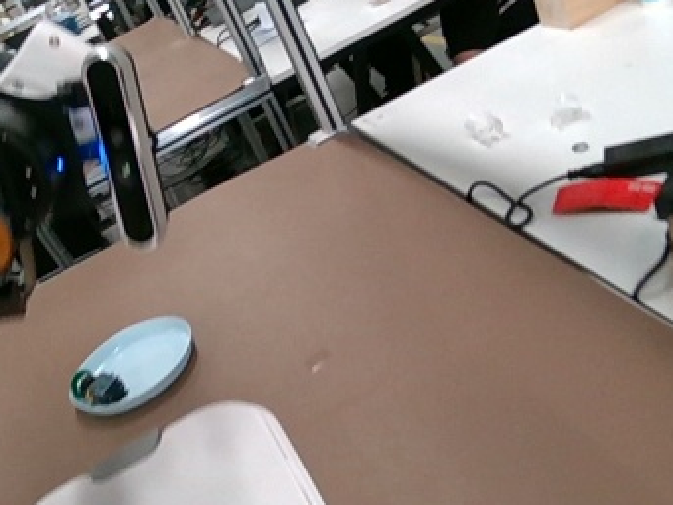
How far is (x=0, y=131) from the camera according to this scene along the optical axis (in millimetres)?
441

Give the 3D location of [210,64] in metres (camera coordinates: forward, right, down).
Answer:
(2.561, -0.430, -0.639)

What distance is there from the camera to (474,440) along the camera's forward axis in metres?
0.69

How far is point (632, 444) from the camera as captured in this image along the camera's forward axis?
631mm

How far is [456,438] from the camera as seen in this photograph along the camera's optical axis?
2.308 ft

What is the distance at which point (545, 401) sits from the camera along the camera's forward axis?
70.4 centimetres

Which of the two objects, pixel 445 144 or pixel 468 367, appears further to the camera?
pixel 445 144

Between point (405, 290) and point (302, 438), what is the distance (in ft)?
0.81

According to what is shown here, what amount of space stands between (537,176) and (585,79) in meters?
0.29

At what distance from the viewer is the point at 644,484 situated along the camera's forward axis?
59.8 cm

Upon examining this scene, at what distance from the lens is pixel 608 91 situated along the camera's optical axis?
119.3cm

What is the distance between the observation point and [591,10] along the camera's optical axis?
148.3 centimetres

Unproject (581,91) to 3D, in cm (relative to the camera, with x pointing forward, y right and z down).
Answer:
(123.0, 37.2, -24.8)

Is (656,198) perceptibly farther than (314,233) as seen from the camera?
No

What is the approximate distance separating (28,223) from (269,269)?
0.69 metres

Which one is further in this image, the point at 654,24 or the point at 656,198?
the point at 654,24

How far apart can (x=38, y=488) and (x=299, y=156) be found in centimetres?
81.4

